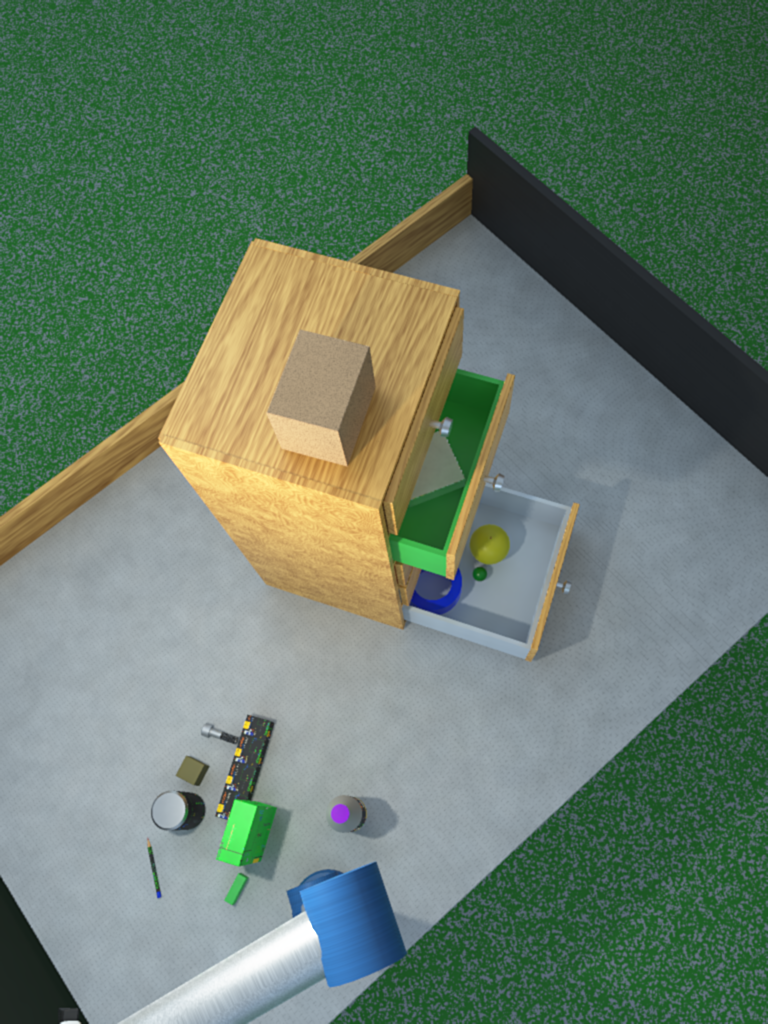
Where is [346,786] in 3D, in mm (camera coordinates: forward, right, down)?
(1559, -70, 513)

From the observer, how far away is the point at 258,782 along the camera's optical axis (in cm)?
157.2

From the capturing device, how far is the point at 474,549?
1.629 meters

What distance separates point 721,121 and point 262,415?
2.547 meters

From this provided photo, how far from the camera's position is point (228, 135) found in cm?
299.2

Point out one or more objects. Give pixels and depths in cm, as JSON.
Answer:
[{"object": "box", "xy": [245, 764], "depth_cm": 154.9}]

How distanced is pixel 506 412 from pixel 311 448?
391mm

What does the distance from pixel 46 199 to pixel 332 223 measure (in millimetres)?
1032

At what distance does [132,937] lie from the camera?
4.902 feet

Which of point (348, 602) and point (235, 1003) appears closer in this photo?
point (235, 1003)

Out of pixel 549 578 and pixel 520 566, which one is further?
pixel 520 566

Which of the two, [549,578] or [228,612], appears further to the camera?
[228,612]

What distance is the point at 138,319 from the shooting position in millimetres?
2746

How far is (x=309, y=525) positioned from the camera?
3.867 ft

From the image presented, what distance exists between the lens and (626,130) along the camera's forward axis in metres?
2.883

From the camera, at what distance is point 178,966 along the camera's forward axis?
4.833 feet

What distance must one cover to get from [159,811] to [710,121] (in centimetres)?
279.3

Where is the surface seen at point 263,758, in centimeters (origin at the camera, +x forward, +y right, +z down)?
(158.2, -22.9, 46.8)
